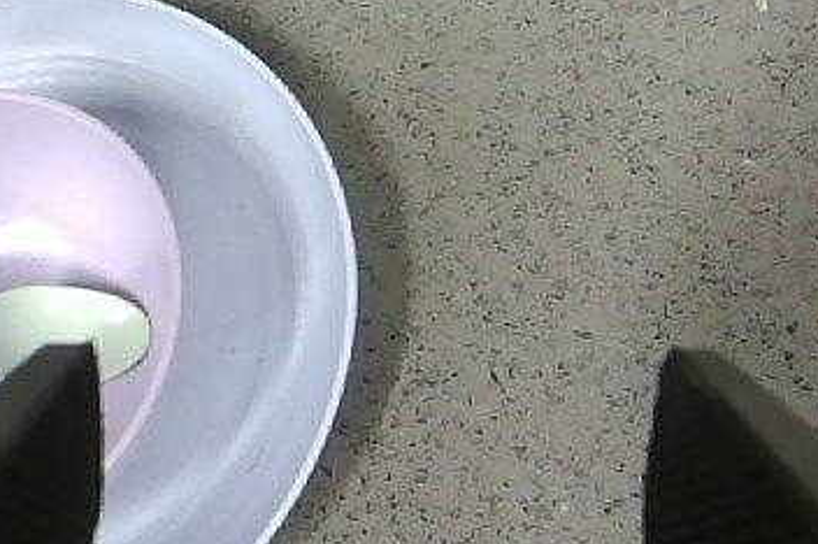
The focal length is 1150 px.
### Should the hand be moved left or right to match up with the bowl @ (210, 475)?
Left.

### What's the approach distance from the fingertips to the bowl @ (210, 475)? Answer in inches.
6.9 in.

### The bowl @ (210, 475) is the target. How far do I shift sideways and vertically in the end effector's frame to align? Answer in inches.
Left by 1.9 in, down by 5.4 in.

